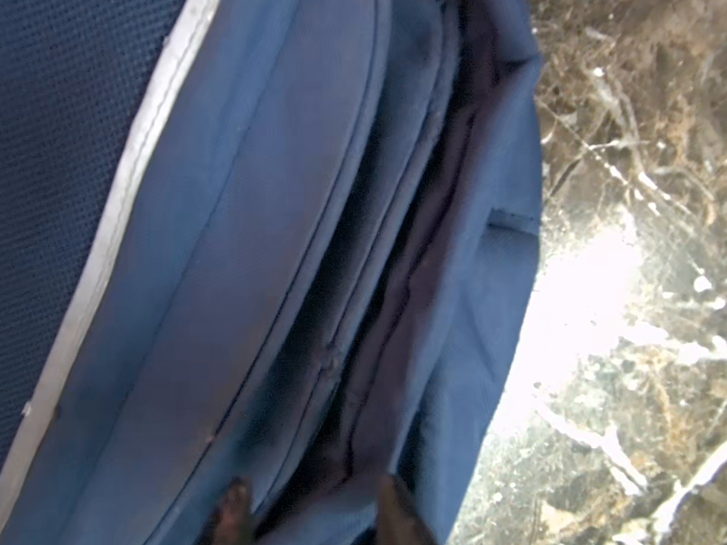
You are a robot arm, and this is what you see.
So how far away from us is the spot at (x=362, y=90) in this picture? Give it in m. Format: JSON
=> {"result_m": 0.108}
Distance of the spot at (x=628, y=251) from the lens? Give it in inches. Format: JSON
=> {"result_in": 7.2}
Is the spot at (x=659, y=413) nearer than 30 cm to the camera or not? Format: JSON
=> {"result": true}
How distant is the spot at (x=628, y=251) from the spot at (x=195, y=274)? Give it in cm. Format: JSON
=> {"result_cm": 17.5}
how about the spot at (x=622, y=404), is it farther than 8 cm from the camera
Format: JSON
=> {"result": true}
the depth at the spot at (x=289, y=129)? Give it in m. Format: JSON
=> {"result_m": 0.111}
